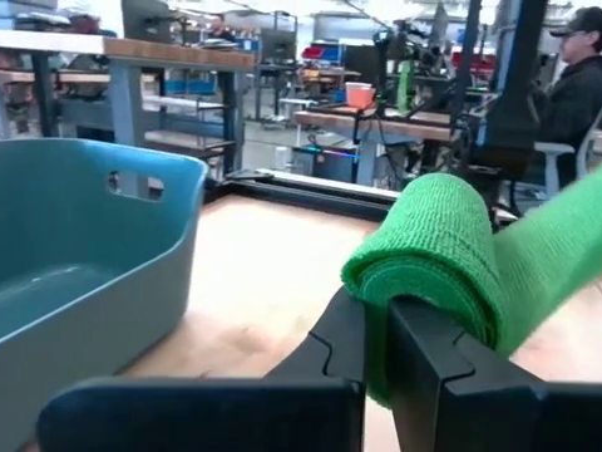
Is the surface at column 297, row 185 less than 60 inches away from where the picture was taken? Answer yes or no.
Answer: Yes.
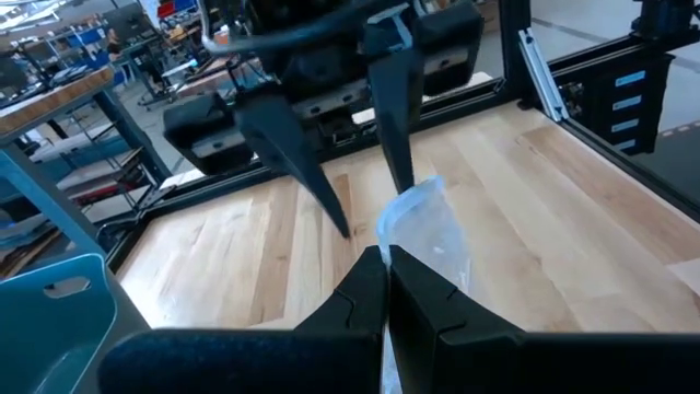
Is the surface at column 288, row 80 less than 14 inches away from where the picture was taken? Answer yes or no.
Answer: Yes.
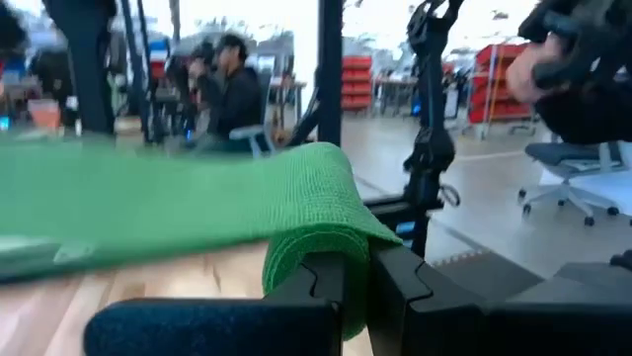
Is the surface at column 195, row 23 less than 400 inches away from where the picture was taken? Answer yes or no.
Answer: Yes.
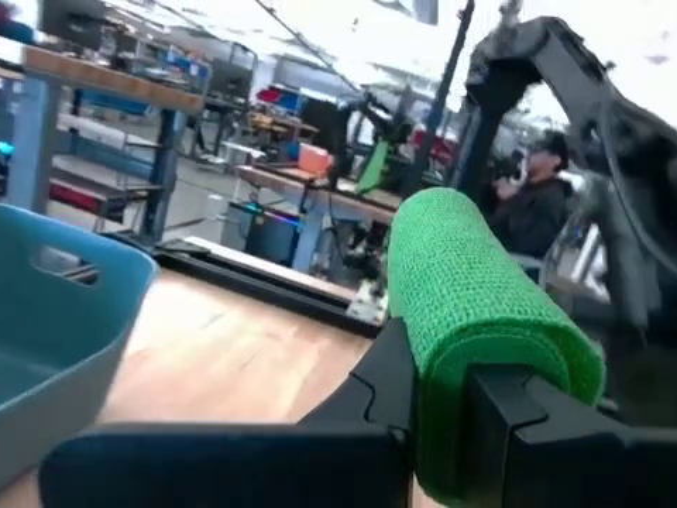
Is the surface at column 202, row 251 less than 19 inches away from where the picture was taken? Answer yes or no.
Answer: No.
